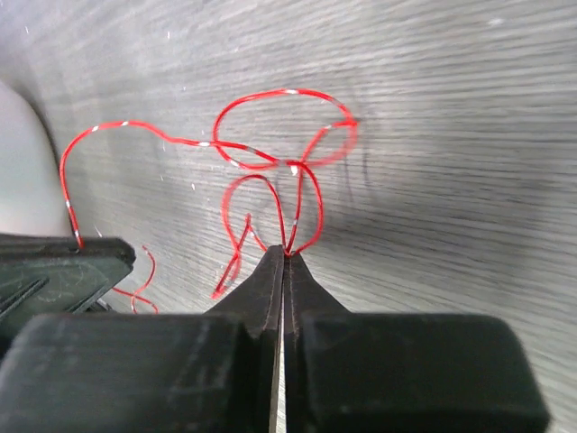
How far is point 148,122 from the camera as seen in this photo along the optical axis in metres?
0.212

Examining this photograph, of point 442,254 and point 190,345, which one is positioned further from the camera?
point 442,254

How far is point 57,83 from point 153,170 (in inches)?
5.87

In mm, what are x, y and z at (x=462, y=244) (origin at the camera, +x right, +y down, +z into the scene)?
(53, 9, 109)

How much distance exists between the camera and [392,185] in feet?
0.387

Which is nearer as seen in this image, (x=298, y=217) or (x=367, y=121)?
(x=367, y=121)

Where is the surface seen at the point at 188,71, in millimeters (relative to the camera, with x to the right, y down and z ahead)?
(-49, -70, 171)

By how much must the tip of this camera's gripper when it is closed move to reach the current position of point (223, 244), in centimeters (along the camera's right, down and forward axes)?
(-3.5, -0.2, 5.0)

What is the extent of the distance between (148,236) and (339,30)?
0.691 feet

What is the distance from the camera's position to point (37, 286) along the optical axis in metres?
0.159

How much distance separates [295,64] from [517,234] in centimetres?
9.1

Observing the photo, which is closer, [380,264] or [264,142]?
[380,264]

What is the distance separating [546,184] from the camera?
0.292ft

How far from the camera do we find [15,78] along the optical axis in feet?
1.190

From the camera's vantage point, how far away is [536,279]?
9.8 centimetres

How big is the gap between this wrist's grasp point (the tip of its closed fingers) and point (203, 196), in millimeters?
72

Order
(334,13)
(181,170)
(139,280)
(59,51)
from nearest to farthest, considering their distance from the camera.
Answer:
1. (334,13)
2. (181,170)
3. (59,51)
4. (139,280)

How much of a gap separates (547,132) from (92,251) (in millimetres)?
183

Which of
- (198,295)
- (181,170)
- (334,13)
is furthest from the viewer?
(198,295)

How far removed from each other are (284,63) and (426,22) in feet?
0.176

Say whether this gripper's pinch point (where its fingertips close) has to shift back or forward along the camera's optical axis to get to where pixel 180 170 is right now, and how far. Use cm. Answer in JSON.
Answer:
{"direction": "forward", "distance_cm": 5.5}

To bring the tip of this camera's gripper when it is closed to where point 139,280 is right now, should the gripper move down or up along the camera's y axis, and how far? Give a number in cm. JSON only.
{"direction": "down", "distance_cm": 3.9}

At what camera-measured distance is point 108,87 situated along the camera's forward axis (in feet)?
0.760

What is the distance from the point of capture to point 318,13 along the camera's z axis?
0.116 meters

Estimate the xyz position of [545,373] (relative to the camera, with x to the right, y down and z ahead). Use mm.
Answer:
(76, 47, 104)

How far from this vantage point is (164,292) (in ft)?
0.924

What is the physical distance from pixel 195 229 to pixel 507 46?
0.178 m
